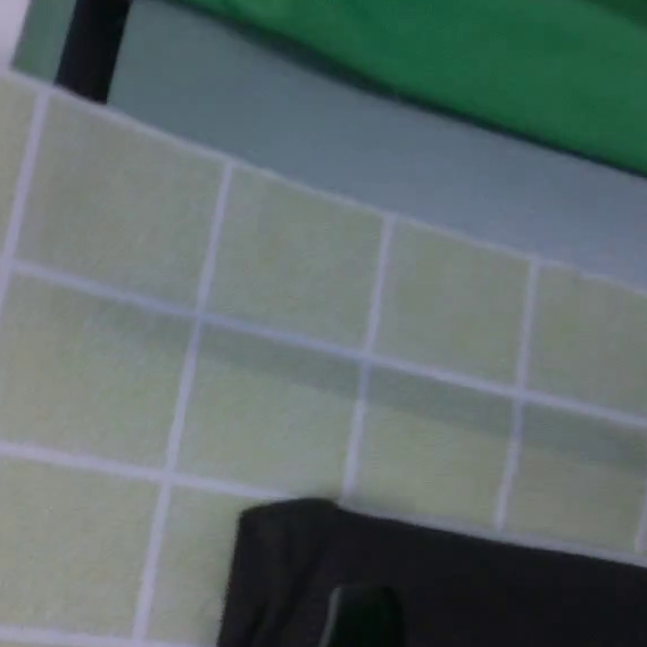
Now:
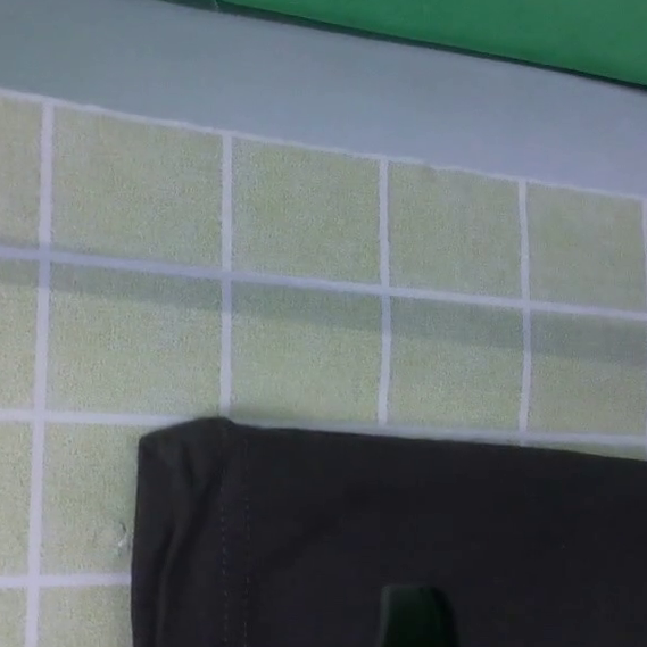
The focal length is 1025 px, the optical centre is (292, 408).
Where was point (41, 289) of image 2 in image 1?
[190, 349]
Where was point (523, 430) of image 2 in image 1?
[636, 554]
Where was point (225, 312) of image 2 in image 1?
[360, 395]
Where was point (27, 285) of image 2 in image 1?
[178, 344]
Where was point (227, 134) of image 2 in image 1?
[390, 217]
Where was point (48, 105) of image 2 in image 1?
[229, 165]
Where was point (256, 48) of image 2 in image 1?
[428, 136]
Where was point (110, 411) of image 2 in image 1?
[236, 481]
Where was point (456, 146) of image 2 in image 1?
[608, 257]
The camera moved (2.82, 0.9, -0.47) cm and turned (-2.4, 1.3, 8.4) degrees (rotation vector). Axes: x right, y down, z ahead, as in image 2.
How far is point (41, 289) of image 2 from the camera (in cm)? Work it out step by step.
Same point in image 1: (190, 349)
Lens distortion: small
Corrected for the turn = (190, 349) rotated by (2.4, -1.3, -8.4) degrees = (155, 323)
Parallax in x = 155 − 41 = 114 px
Pixels from centre = 155 − 292 = -137 px
Depth = (focal length × move right − pixels from centre × move ahead) ÷ parallax = (1025 × 2.82 − (-137) × (-0.47)) ÷ 114 = (2890.5 − 64.39) ÷ 114 = 2826.11 ÷ 114 = 24.8 cm
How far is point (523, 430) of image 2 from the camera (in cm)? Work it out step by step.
Same point in image 1: (636, 554)
Lens distortion: small
Corrected for the turn = (636, 554) rotated by (2.4, -1.3, -8.4) degrees = (623, 460)
Parallax in x = 623 − 523 = 100 px
Pixels from centre = 623 − 292 = 331 px
Depth = (focal length × move right − pixels from centre × move ahead) ÷ parallax = (1025 × 2.82 − 331 × (-0.47)) ÷ 100 = (2890.5 − (-155.57)) ÷ 100 = 3046.07 ÷ 100 = 30.5 cm
